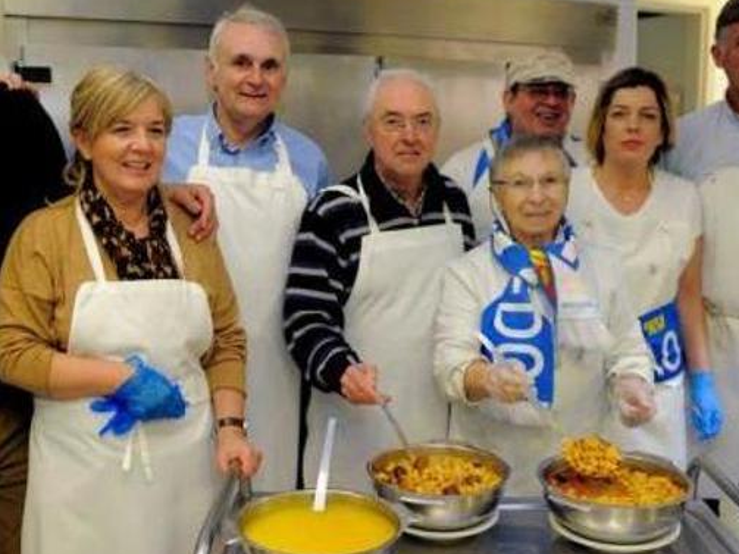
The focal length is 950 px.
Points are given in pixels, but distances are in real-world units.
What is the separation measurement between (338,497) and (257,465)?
0.24 metres

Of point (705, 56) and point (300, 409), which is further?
point (705, 56)

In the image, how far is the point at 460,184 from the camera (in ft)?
7.49

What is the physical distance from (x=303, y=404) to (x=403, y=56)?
49.0 inches

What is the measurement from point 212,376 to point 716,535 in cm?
84

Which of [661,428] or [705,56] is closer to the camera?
[661,428]

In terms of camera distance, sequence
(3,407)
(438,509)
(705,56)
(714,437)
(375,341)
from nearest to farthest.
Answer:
1. (438,509)
2. (3,407)
3. (375,341)
4. (714,437)
5. (705,56)

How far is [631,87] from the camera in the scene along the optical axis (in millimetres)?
2114

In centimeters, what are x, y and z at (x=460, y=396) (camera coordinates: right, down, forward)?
(16, 21, 171)

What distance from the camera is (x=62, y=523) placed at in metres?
1.54

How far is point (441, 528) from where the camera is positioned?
1.31 metres

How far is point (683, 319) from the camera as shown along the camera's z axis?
2.32 meters

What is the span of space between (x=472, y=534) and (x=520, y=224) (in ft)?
2.23

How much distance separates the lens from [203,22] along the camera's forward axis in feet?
8.05

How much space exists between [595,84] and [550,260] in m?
1.83

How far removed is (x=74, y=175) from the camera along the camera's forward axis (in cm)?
158

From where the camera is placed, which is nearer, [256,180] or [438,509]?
[438,509]

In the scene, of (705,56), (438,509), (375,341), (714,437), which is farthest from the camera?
(705,56)

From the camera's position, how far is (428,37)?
2.95 m

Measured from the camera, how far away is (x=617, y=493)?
1367mm

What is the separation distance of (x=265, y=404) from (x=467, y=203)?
63cm

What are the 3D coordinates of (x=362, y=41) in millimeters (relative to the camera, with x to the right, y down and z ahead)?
(-23, -691, 2798)

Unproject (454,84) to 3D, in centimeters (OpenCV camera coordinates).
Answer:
(27, -61, 304)
